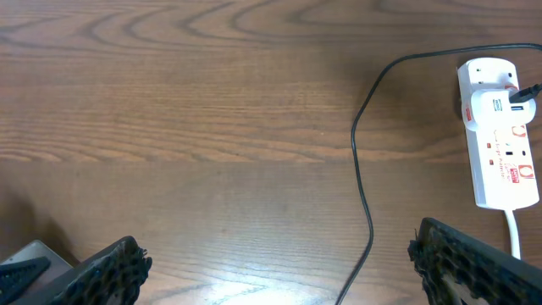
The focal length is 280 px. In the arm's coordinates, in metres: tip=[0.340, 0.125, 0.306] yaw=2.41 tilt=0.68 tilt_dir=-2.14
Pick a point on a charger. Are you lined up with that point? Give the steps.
Charger: pixel (497, 106)
Going straight down, the gripper lands at: (298, 227)
Error right in the image ≈ 0.248 m
Error up in the image ≈ 0.146 m
Image right, in the arm's axes = (cos(yaw), sin(yaw)) = (cos(2.41), sin(2.41)) = (-0.744, 0.668)
Image up, in the arm's axes = (-sin(yaw), cos(yaw)) = (-0.668, -0.744)
Move = error right × image right + error up × image up = 0.248 × (-0.744, 0.668) + 0.146 × (-0.668, -0.744) = (-0.282, 0.057) m
New position = tip + move = (0.340, 0.125) + (-0.282, 0.057) = (0.058, 0.182) m
Length of the move = √((-0.282)² + 0.057²) = 0.288 m
Lined up (within 0.02 m)? 0.288 ≥ 0.02, so no
